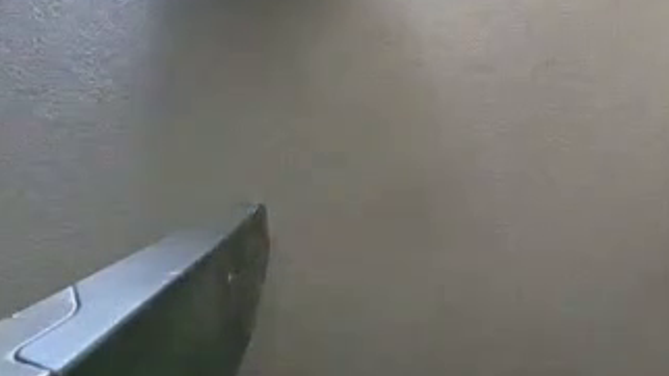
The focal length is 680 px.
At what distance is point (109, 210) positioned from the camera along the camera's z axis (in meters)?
0.131

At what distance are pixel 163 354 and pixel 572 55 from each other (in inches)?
4.97

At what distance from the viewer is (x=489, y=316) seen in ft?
0.427

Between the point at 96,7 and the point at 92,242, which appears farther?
the point at 96,7

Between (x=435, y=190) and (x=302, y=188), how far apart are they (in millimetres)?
27

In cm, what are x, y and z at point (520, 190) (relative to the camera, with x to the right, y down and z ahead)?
(4.1, 0.1, 14.4)

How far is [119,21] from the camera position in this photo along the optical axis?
0.151m

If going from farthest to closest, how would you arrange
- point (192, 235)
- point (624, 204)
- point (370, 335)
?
point (624, 204)
point (370, 335)
point (192, 235)

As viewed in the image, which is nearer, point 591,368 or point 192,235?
point 192,235

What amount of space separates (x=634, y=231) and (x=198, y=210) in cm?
9.2

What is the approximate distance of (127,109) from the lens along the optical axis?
0.463 ft

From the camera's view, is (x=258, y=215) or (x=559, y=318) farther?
(x=559, y=318)

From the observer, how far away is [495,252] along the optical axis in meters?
0.137

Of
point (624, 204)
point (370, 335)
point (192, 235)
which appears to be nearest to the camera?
point (192, 235)

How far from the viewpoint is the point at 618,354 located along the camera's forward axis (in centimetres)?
13.0

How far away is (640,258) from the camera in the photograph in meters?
0.140

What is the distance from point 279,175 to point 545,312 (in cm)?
5.9

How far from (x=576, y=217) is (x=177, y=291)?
9.2cm

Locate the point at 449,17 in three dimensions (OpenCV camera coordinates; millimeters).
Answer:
(29, -43, 165)

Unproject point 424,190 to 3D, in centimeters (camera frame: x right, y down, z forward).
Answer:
(1.9, 0.0, 14.1)

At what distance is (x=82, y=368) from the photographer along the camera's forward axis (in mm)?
69

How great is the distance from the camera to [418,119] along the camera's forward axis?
0.490 ft
